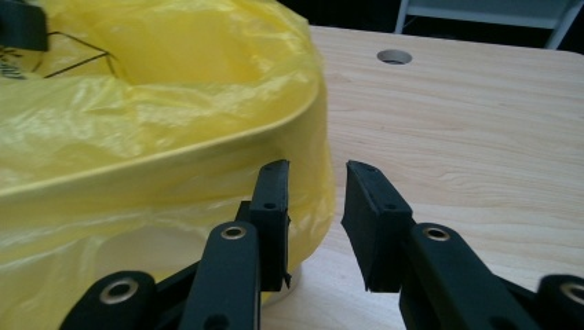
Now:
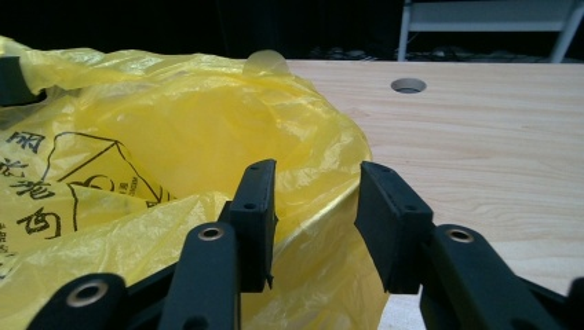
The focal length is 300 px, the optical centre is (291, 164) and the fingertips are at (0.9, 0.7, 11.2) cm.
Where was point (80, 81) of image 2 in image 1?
out of view
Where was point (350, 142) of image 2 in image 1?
[304, 82]
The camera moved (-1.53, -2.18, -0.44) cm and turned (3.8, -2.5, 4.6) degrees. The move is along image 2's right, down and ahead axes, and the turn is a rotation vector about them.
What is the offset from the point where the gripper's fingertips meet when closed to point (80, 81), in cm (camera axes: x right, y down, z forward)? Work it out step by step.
Match in image 1: out of view, so can't triangulate
Estimated depth ≈ 17.3 cm
Right of the camera = (x - centre x) * depth / focal length = (80 - 291) * 17.3 / 300 = -12.2 cm
Down from the camera = (y - centre y) * depth / focal length = (81 - 164) * 17.3 / 300 = -4.8 cm
From the fingertips = (right, down, depth) - fingertips = (-12.2, -4.8, 17.3) - (0.9, 0.7, 11.2) = (-13.1, -5.5, 6.1) cm
Between the fingers? no
